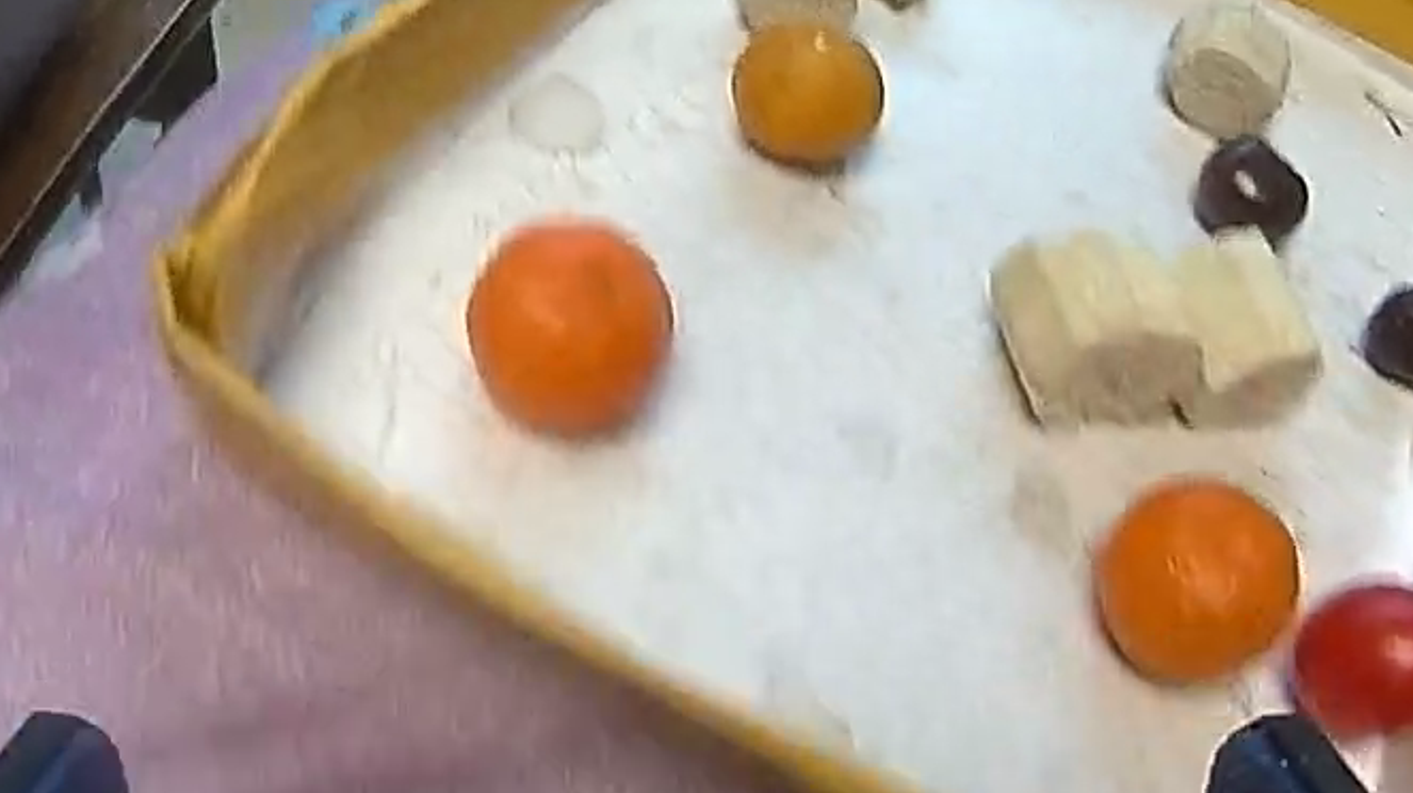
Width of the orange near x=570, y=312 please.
Around 3.4cm.
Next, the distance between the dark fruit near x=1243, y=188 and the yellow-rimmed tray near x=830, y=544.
Around 14.3cm.
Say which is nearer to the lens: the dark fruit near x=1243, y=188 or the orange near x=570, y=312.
The orange.
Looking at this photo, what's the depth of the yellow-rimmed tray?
Around 22.1cm.
